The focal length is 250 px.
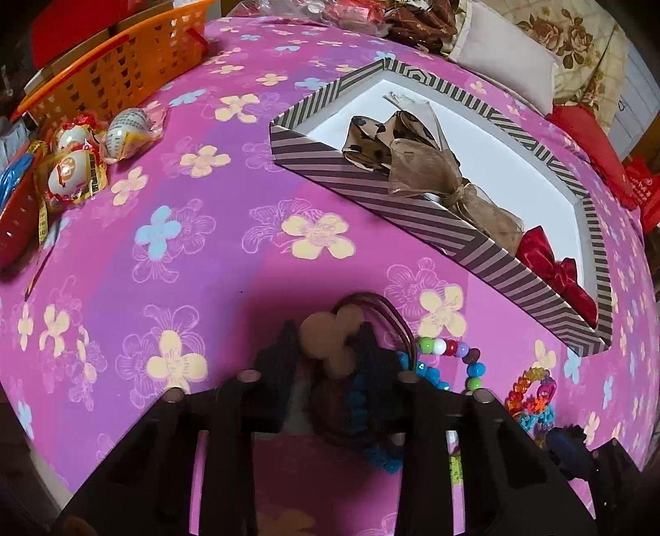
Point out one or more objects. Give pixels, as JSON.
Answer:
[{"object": "wrapped eggs", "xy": [74, 173]}]

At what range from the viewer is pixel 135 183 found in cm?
16.1

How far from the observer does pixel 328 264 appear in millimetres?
149

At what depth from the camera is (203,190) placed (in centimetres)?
16.2

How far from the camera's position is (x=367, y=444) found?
105 millimetres

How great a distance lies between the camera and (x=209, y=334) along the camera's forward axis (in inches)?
4.88

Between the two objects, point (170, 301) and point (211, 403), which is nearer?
point (211, 403)

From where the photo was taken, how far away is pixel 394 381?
78mm

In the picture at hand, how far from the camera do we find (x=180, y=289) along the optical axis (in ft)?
0.43

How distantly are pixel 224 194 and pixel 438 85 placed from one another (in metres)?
0.28

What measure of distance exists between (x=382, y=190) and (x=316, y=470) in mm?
160

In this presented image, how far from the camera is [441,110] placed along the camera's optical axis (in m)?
0.24

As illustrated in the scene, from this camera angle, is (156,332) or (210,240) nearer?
(156,332)

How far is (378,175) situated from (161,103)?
0.29 metres

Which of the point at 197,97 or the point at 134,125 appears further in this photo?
the point at 197,97

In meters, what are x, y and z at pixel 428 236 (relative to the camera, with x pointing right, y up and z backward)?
(0.065, 0.022, -0.153)

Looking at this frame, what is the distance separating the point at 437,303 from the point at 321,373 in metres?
0.08

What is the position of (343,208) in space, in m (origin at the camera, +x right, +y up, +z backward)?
(0.011, 0.041, -0.167)
